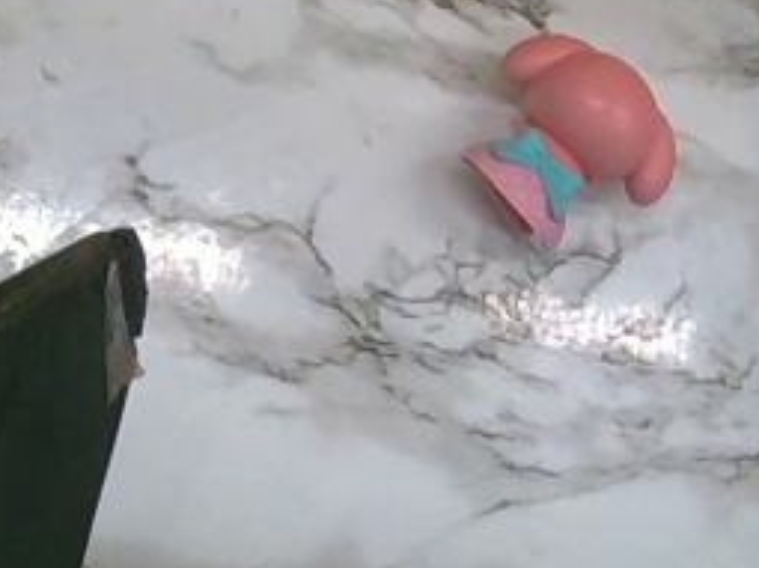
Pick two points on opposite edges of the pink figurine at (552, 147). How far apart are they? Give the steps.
Real size: about 5.6 cm
Edges: (490, 193), (644, 81)
Size in pixels = sqrt((644 - 490)^2 + (193 - 81)^2) = 190 px
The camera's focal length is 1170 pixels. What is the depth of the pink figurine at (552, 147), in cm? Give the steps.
Distance = focal length * real size / size in pixels = 1170 * 5.6 / 190 = 34.5 cm
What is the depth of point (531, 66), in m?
0.34
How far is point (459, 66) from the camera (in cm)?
36.2
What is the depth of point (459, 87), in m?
0.36
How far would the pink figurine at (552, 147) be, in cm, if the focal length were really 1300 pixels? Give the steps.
Distance = focal length * real size / size in pixels = 1300 * 5.6 / 190 = 38.3 cm
